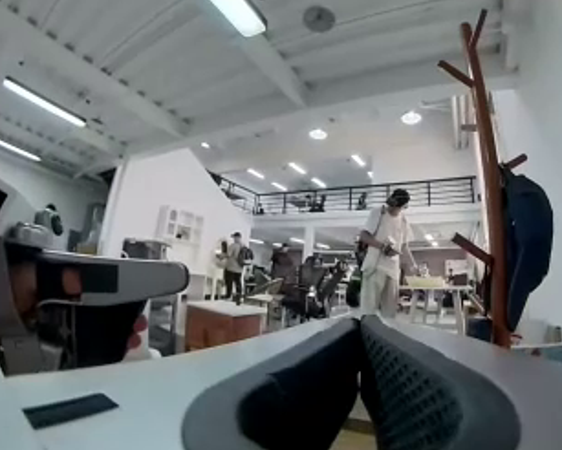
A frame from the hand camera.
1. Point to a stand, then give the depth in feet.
(497, 229), 1.3 ft
